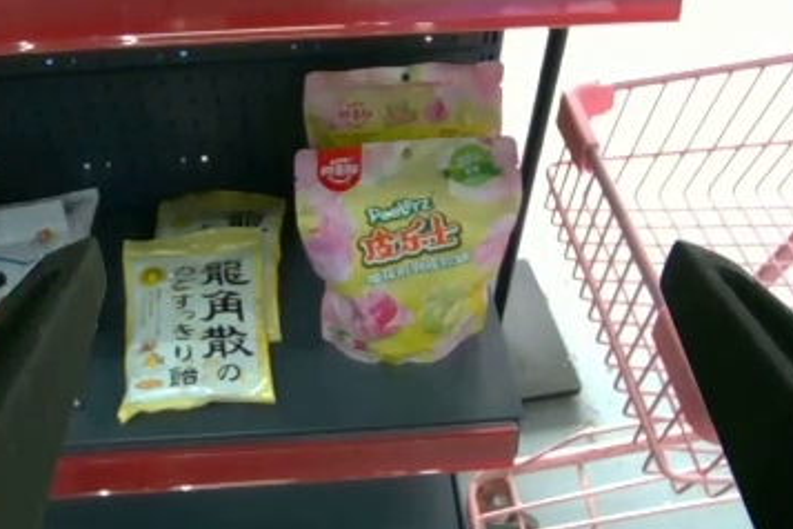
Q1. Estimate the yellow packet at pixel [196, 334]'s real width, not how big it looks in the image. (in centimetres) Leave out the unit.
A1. 11.8

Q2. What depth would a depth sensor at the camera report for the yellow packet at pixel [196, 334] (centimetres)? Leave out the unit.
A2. 63.7

